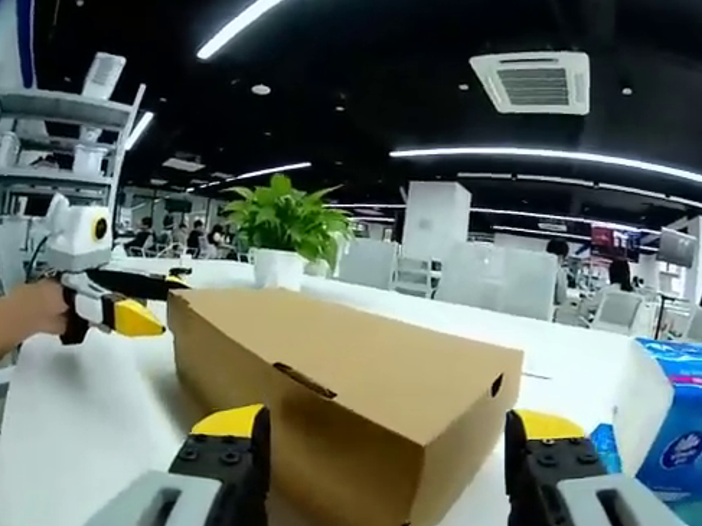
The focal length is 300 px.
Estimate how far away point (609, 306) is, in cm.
201.7
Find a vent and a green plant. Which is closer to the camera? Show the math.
Vent: at (523, 82), depth: about 193.2 cm
Green plant: at (277, 216), depth: about 75.0 cm
Compare the depths: 75.0 < 193.2
Answer: green plant
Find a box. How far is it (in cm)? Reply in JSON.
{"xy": [387, 407], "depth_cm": 10.9}
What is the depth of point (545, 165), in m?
3.961
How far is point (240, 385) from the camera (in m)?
0.154
